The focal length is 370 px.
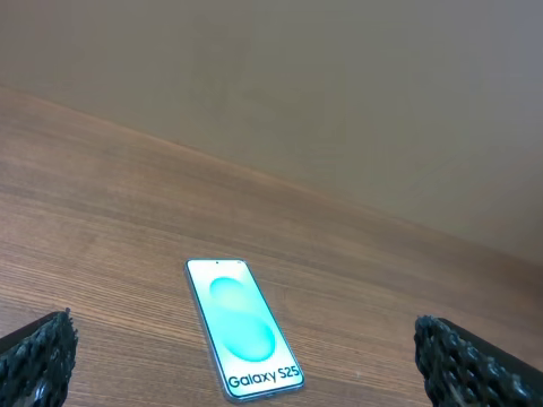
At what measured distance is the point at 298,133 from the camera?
1.983 ft

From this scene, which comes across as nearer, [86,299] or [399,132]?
[86,299]

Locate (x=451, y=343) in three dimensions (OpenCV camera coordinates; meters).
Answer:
(0.041, 0.032, 0.086)

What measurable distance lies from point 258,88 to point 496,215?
0.52 metres

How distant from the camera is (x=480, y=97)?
597mm

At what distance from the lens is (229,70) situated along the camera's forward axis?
1.784 feet

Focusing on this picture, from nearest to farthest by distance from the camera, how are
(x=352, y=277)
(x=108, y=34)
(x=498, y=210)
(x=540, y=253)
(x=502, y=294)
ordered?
1. (x=352, y=277)
2. (x=108, y=34)
3. (x=502, y=294)
4. (x=498, y=210)
5. (x=540, y=253)

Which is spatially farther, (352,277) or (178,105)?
(178,105)

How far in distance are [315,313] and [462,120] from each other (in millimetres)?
433

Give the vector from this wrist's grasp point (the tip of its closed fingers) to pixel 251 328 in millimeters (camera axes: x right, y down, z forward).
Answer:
(-12, 76, 228)

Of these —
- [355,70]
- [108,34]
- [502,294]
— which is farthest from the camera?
[502,294]

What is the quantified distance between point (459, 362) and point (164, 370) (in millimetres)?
234

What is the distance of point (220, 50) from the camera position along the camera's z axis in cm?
52.9

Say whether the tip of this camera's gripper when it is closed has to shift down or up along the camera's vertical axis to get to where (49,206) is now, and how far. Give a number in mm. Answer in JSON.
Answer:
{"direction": "up", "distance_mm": 31}

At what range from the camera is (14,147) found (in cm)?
41.3

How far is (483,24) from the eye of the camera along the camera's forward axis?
21.25 inches

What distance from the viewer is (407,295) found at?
0.48m

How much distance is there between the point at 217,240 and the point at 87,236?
5.49 inches

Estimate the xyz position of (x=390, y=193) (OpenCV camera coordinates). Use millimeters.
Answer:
(216, -18, 679)

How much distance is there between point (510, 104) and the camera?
60.8 cm

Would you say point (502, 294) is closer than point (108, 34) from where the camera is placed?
No

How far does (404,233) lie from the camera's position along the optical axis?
0.66m

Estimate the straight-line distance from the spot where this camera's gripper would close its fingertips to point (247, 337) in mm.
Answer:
232

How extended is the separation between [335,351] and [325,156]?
1.168ft

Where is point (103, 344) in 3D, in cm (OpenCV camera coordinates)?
(-12.3, 10.3, 26.0)

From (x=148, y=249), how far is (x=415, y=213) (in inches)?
20.59

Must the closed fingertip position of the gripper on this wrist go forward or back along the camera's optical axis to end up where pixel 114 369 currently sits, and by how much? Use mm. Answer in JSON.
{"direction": "forward", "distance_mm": 154}
